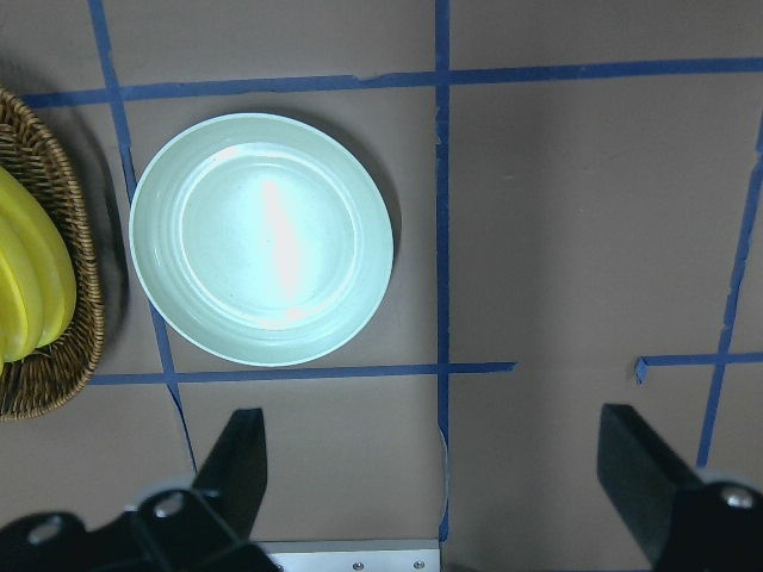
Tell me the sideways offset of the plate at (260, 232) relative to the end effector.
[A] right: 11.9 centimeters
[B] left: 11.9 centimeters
B
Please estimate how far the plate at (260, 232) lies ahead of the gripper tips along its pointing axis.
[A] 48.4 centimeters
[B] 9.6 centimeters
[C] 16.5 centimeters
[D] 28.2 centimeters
D
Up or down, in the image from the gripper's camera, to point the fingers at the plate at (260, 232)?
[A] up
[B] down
A
